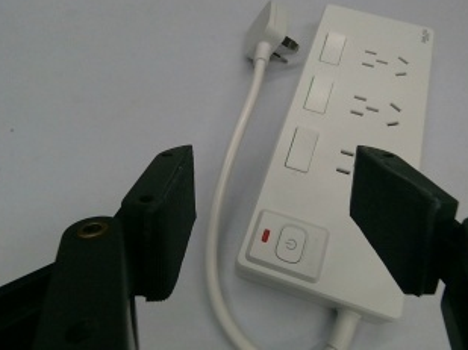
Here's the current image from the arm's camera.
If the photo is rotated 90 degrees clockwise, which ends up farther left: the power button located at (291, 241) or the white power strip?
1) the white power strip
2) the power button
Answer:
2
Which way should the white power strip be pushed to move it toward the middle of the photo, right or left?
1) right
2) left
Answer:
2
